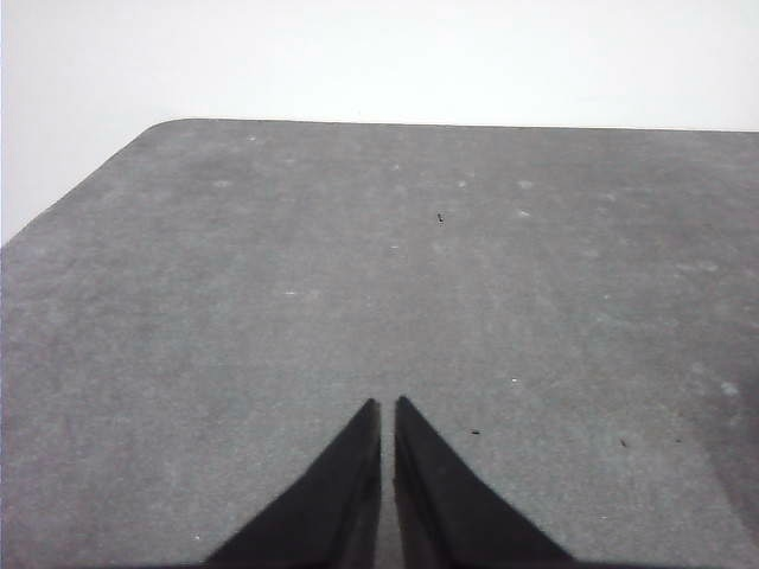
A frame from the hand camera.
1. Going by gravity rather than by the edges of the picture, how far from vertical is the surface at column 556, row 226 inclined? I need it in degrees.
90
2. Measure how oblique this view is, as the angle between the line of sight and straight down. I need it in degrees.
57
